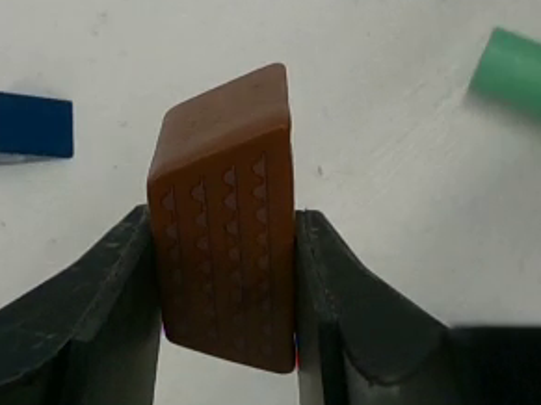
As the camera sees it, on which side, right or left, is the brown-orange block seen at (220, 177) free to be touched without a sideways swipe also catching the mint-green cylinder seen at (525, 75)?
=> Left.
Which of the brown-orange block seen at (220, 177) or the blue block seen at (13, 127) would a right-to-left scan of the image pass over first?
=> The brown-orange block.
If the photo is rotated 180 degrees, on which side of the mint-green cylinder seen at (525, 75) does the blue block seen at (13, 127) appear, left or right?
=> Right.
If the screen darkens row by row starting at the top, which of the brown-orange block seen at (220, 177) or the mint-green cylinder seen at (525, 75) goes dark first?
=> The mint-green cylinder.
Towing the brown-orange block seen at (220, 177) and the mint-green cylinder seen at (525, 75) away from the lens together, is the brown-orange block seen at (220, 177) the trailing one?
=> Yes.
